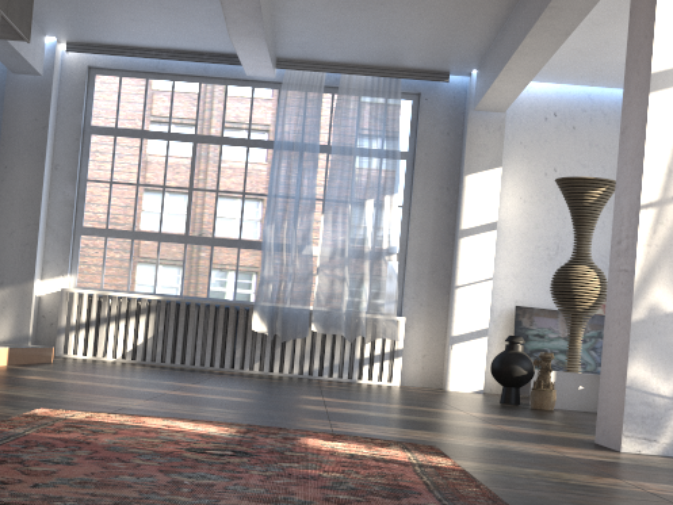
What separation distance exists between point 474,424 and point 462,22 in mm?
6318

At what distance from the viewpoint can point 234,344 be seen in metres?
15.2

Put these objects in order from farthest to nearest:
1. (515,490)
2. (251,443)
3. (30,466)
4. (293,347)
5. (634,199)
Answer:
(293,347) > (634,199) > (251,443) > (515,490) > (30,466)

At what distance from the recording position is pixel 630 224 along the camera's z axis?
21.7 feet

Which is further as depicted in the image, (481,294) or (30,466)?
(481,294)

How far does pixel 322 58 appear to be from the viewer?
1504 cm

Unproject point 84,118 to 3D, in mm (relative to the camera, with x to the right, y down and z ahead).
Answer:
(-3239, -1721, 15357)

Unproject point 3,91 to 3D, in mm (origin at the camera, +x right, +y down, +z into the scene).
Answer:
(-4299, -2078, 15385)

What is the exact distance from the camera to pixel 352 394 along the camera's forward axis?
10883 millimetres

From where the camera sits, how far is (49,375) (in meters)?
9.28

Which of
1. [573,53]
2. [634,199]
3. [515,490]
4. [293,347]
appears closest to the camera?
[515,490]

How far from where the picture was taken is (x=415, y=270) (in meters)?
15.3

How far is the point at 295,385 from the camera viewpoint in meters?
12.0

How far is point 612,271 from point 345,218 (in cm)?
830

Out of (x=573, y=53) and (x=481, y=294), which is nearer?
(x=573, y=53)

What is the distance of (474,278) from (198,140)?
12.9 feet

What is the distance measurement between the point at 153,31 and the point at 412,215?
156 inches

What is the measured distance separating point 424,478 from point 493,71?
996cm

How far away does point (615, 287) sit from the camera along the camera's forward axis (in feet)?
22.3

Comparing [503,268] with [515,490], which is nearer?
[515,490]

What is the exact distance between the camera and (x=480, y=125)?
15120mm

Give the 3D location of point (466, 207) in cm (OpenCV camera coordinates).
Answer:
(161, -55, 1504)

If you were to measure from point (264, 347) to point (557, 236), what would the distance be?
3977 millimetres
